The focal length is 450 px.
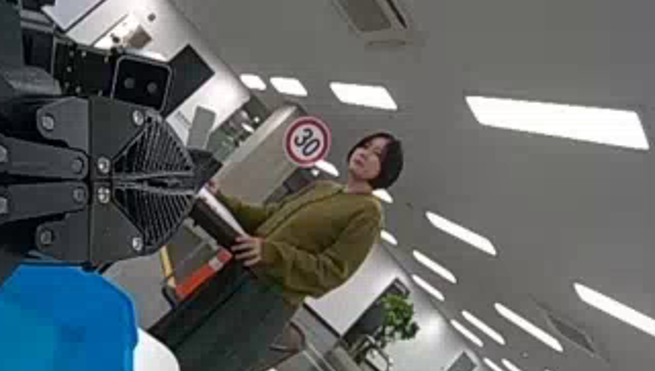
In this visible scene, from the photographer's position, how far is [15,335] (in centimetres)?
55.2

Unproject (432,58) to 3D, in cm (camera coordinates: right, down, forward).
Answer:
(80.5, -97.2, 336.8)

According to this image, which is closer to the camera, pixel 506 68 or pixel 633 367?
pixel 506 68

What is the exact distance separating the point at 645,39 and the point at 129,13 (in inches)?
280.92

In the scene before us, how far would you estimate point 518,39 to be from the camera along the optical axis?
8.447 feet

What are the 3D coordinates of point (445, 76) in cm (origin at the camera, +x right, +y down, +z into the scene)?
(91.4, -84.5, 342.6)

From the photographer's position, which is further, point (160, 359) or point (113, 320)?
point (160, 359)

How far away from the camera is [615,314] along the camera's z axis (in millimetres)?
4336

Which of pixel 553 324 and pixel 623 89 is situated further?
pixel 553 324

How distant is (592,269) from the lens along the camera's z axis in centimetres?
396.5

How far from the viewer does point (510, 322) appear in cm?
710.8

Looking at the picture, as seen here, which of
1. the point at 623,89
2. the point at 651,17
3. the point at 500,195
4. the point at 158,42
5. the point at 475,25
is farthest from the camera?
the point at 158,42

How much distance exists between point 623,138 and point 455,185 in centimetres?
235.6

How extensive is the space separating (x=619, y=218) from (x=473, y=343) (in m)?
5.679

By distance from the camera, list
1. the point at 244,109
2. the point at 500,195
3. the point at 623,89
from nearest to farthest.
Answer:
the point at 623,89 → the point at 500,195 → the point at 244,109

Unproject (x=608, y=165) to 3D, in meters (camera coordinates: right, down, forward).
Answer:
(1.802, -0.132, 2.813)

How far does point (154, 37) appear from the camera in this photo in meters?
7.204

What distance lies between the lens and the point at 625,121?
237.0cm

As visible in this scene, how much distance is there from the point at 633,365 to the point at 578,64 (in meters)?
4.381

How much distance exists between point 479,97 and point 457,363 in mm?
6173

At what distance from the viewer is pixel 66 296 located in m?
0.626

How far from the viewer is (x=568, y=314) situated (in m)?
5.225

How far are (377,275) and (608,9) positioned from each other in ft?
23.475
